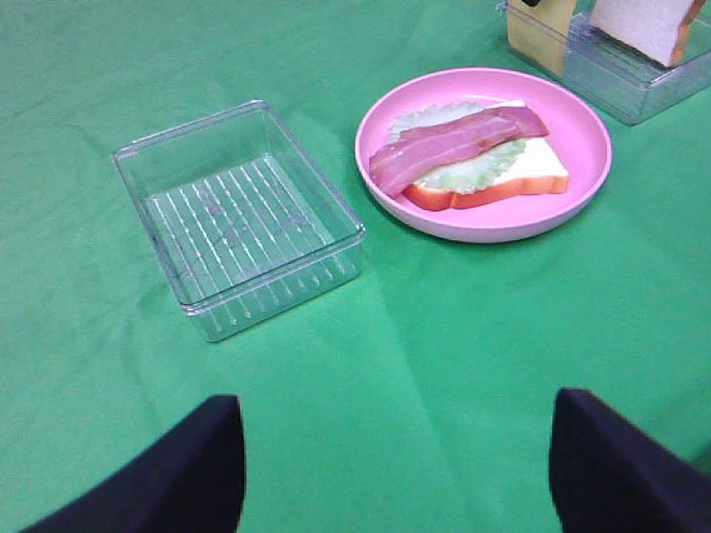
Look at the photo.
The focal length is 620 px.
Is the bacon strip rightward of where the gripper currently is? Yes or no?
Yes.
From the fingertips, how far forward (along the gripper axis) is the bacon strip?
Approximately 41.1 cm.
